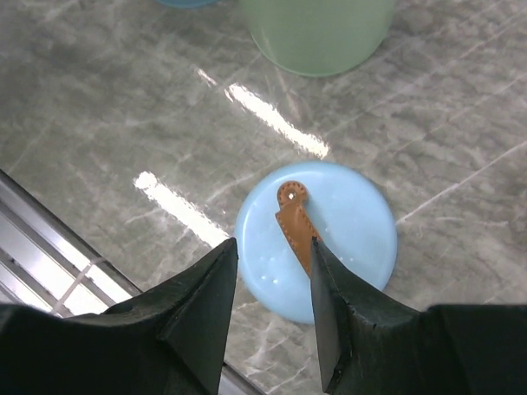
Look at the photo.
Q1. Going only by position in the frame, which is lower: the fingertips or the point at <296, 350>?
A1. the point at <296, 350>

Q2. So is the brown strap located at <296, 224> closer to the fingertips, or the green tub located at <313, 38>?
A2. brown strap

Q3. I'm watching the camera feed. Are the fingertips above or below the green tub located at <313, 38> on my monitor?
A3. below

